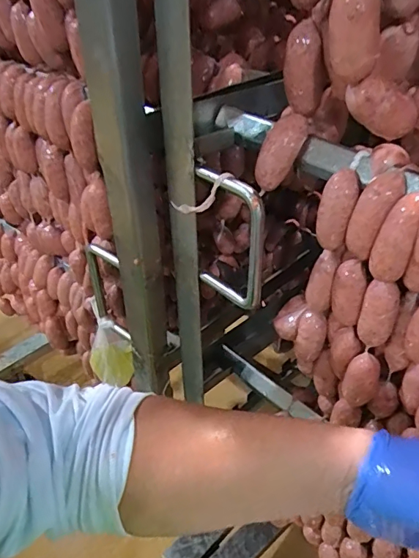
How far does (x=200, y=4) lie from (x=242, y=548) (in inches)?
43.55

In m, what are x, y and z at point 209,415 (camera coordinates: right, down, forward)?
(0.000, 0.098, 0.326)

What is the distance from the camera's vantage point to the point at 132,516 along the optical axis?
0.31 m

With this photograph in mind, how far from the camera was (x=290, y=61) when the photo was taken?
1.195ft

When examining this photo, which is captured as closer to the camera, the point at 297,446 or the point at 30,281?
the point at 297,446

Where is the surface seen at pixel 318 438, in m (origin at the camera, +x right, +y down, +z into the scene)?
(0.076, 0.112, 0.313)

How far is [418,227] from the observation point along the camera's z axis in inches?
12.72

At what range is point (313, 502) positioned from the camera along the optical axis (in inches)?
12.30

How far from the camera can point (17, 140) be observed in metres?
0.66

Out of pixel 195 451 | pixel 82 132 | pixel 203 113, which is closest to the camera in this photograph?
pixel 195 451

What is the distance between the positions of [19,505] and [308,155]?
346 millimetres

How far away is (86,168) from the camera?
0.56 metres

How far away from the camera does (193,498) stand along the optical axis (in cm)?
30.6

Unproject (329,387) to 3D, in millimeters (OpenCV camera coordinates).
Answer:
(128, 116, 483)

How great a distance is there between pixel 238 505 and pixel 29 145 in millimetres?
538

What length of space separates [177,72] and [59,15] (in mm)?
203

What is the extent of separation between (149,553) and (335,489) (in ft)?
3.76

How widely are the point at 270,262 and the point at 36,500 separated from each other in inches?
28.25

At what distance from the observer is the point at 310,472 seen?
0.31m

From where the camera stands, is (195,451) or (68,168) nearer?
(195,451)

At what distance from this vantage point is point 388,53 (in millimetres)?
312

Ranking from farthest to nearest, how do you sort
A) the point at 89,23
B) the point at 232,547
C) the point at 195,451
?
1. the point at 232,547
2. the point at 89,23
3. the point at 195,451

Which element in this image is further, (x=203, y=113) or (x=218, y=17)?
(x=218, y=17)
